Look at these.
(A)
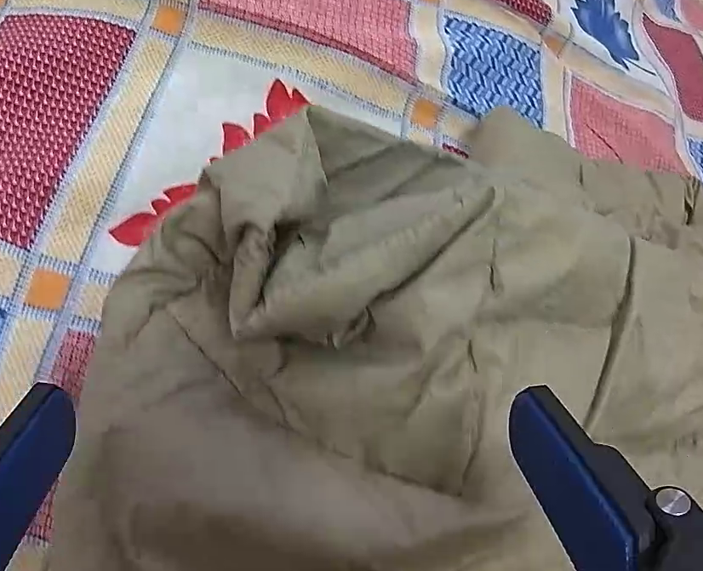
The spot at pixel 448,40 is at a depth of 35 cm.
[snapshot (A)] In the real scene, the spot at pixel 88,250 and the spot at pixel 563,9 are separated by 43 cm, point to point.
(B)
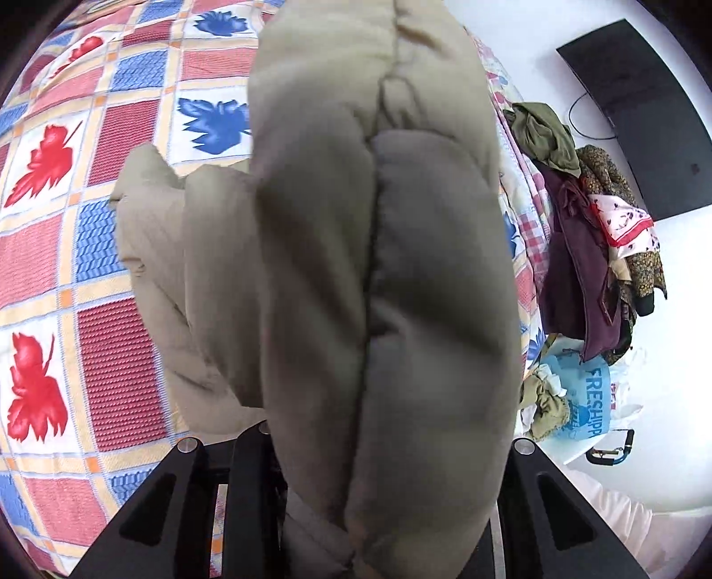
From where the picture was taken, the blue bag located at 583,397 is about 60 cm away.
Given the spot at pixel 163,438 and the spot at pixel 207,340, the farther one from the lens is the spot at pixel 163,438.
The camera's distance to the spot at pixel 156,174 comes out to 14 cm.
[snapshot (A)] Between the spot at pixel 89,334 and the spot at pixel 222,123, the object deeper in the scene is the spot at pixel 222,123.
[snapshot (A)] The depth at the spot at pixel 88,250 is 22 cm.
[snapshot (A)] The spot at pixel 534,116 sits 37 cm from the camera.
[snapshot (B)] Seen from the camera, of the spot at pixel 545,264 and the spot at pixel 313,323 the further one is the spot at pixel 545,264.
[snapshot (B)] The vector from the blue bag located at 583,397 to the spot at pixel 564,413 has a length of 9 cm.
